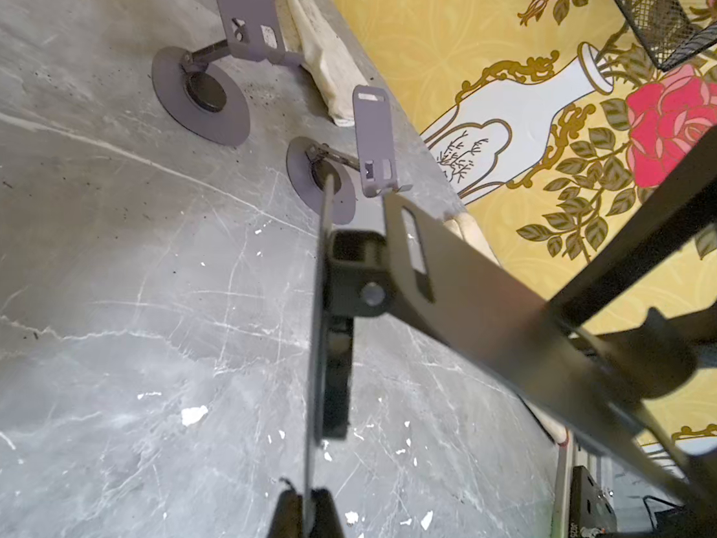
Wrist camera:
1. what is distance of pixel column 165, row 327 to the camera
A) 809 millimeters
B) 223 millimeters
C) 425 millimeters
B
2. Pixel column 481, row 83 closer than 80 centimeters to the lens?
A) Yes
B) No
A
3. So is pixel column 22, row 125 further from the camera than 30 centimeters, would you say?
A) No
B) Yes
A
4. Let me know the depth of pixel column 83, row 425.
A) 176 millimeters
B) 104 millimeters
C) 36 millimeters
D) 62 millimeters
A
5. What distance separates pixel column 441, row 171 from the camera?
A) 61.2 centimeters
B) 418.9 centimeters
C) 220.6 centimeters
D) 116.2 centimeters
A
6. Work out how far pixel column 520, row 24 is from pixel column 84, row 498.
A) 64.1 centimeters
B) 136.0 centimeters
A
